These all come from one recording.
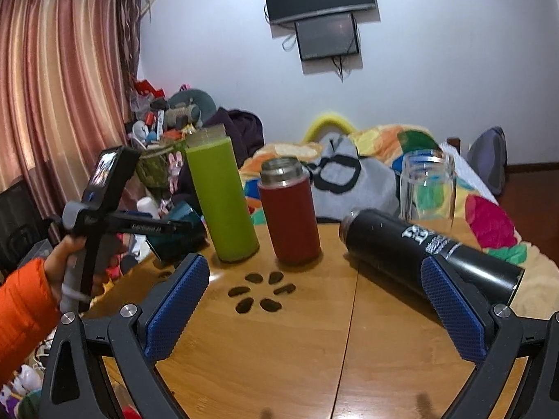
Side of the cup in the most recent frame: right.
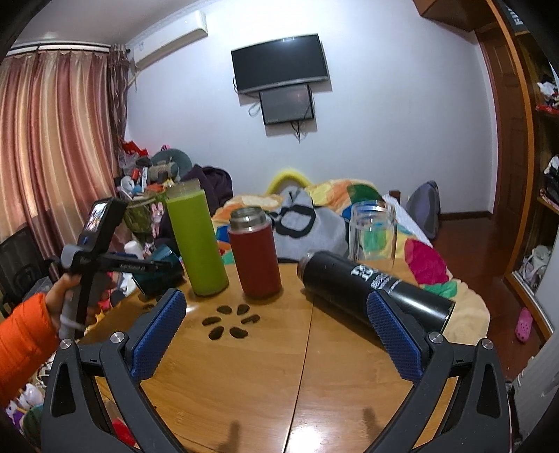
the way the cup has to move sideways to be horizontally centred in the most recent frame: left.
